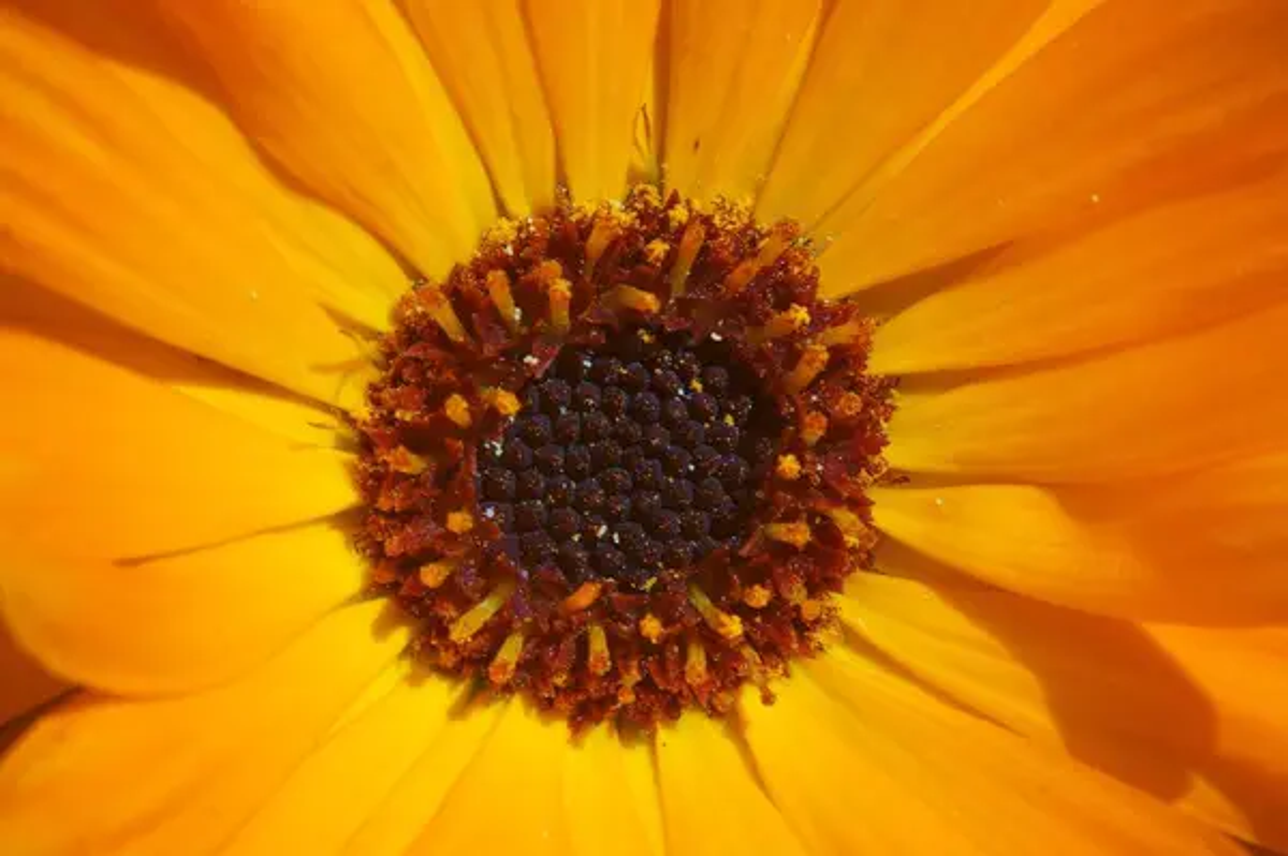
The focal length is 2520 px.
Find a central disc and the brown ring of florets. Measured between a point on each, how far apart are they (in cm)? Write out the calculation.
Central disc: at (630, 458), depth ≈ 7.3 cm
Brown ring of florets: at (511, 350), depth ≈ 7.3 cm
Difference across the image ≈ 0.5 cm
Depth difference = 7.3 − 7.3 = 0.0 cm
Total distance = √(difference across the image² + depth difference²) = √(0.5² + 0.0²) = 0.5 cm
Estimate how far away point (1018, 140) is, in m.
0.070
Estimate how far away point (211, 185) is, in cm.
6.5
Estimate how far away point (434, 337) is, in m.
0.072
